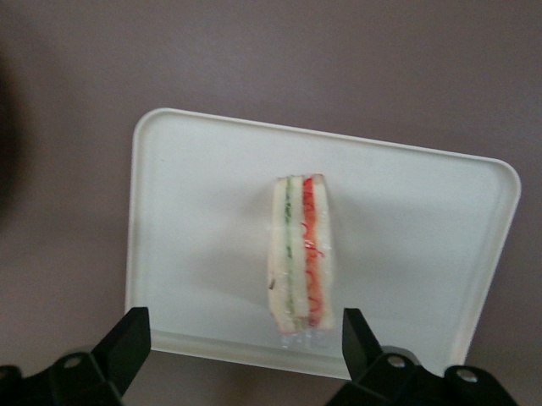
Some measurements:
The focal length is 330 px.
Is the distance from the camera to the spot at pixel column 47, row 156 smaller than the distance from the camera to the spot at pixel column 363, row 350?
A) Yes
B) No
B
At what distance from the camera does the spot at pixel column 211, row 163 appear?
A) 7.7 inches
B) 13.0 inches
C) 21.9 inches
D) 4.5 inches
B
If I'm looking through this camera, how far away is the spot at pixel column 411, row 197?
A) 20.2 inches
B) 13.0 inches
B
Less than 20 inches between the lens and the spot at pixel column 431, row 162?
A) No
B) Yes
B
